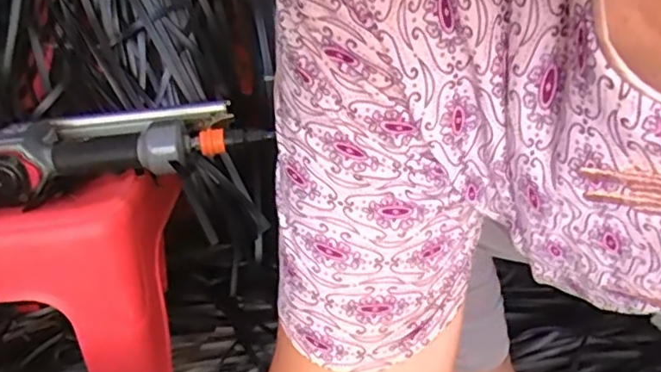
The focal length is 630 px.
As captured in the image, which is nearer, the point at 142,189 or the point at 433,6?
the point at 433,6

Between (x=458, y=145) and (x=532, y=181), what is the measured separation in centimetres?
3.2

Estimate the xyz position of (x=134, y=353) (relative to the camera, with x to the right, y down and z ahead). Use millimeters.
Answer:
(-192, 164, 610)

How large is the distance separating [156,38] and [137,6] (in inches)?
1.67

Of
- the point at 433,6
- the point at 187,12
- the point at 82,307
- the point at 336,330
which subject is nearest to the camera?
the point at 433,6

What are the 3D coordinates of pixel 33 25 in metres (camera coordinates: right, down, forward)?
(-0.354, -0.191, 0.735)

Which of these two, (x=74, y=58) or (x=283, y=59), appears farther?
(x=74, y=58)

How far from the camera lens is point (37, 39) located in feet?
2.464

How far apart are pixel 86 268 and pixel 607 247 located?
1.501ft

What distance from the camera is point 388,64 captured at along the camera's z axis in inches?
8.65

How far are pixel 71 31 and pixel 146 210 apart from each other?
272 mm

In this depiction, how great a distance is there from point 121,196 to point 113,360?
16.0cm

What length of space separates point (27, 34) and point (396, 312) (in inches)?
25.17

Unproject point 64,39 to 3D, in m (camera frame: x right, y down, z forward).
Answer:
(-0.316, -0.174, 0.735)

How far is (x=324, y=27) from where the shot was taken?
221mm

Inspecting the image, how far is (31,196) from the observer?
1.930ft

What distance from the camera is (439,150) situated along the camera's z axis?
0.240m

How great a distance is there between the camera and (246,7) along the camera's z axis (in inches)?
31.09

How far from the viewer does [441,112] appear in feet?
0.752

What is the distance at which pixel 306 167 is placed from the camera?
26.0cm

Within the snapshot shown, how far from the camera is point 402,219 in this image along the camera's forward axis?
259mm

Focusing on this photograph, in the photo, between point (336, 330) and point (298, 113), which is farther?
point (336, 330)

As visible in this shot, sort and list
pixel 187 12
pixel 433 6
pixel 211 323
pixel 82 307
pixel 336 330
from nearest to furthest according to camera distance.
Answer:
pixel 433 6, pixel 336 330, pixel 82 307, pixel 187 12, pixel 211 323
